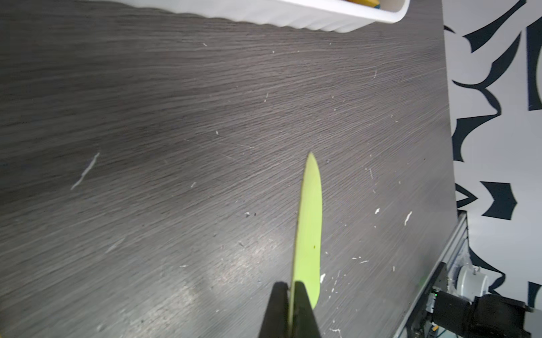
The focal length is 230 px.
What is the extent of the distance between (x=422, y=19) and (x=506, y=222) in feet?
1.77

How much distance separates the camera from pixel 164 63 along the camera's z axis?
15.9cm

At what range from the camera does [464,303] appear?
403mm

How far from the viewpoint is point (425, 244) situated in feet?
1.48

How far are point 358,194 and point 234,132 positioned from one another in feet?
0.66

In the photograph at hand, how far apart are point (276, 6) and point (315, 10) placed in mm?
30

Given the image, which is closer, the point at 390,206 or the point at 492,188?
the point at 390,206

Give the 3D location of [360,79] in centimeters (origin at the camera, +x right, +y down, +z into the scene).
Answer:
(12.2, -11.4, 29.9)

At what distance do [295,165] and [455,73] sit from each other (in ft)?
1.97

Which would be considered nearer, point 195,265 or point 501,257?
point 195,265

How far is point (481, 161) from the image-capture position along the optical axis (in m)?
0.56

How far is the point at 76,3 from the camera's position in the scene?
0.13 metres

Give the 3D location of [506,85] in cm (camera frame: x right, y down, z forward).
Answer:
(54.4, -18.1, 48.4)

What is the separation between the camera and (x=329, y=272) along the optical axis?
0.27 meters

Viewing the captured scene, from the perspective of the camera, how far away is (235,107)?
0.628 feet

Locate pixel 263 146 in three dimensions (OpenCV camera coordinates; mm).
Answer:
(-6, -19, 209)

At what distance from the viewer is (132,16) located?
147 mm

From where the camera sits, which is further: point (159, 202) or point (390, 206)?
point (390, 206)

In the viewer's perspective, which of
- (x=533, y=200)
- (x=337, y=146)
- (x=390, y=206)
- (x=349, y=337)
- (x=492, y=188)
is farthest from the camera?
(x=492, y=188)

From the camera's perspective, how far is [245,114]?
19.7cm

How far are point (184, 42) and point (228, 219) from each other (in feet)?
0.42

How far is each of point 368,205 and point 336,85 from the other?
16.5cm

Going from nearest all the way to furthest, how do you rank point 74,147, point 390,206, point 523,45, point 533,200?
point 74,147, point 390,206, point 523,45, point 533,200
